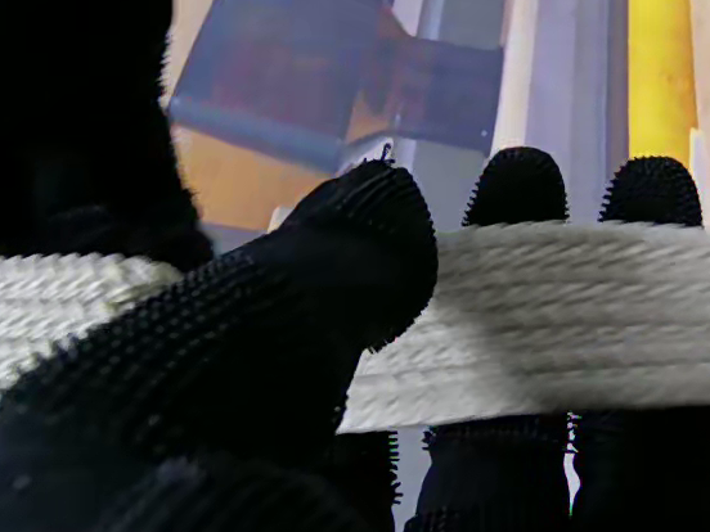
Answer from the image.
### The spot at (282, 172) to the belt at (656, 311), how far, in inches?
About 18.1 in.

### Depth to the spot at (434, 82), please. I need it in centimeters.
About 57.3 cm.

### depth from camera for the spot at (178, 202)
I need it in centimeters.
About 22.7 cm.

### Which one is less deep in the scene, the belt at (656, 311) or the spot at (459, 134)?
The belt at (656, 311).

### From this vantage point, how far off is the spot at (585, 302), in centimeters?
About 9.9 cm.

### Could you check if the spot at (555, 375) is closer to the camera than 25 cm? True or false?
True.

